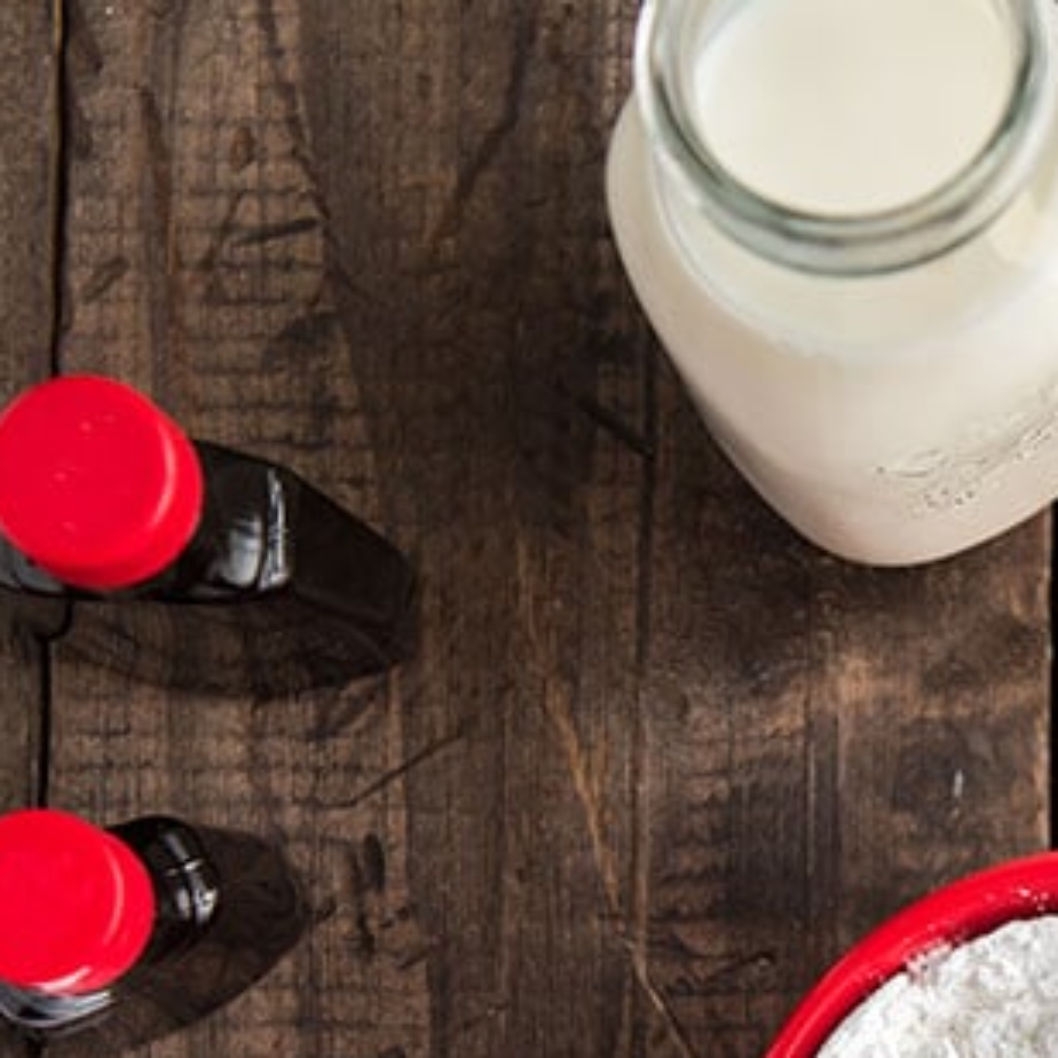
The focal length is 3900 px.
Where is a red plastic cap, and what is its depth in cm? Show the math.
Position in the image: (91, 482)
Endpoints: (1, 417), (187, 544)
Apparent size = √((187 − 1)² + (544 − 417)²) = 225 px
Actual size ≈ 2.7 cm
Depth = focal length × actual size ÷ apparent size = 3900 × 2.7 ÷ 225 = 46.8 cm
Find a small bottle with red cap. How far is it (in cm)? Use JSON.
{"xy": [183, 547], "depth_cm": 48.0}
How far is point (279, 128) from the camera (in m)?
0.550
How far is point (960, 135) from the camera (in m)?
0.453
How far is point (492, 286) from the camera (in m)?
0.548
